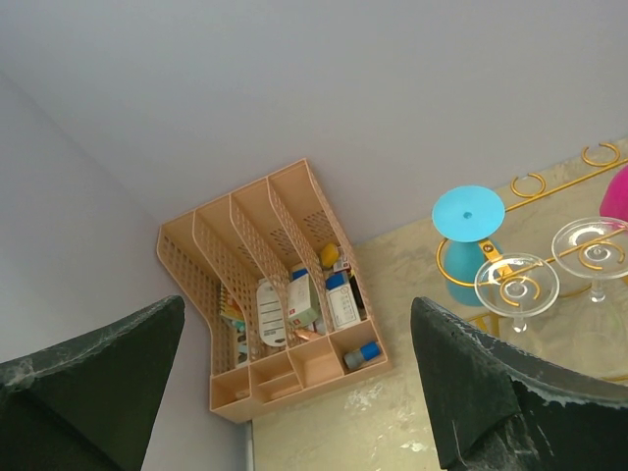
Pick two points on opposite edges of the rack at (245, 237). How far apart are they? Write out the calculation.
True size ≈ 41.1 cm
Opposite edges: (234, 192), (305, 398)
Apparent size = √((305 - 234)² + (398 - 192)²) = 218 px
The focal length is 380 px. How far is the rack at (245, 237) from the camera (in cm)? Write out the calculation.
Depth = focal length × true size / apparent size = 380 × 41.1 / 218 = 71.6 cm
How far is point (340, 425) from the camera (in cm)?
66.4
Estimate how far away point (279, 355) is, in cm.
69.4
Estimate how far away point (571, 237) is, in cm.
35.5
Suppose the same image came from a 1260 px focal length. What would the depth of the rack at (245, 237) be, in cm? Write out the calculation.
Depth = focal length × true size / apparent size = 1260 × 41.1 / 218 = 237.6 cm
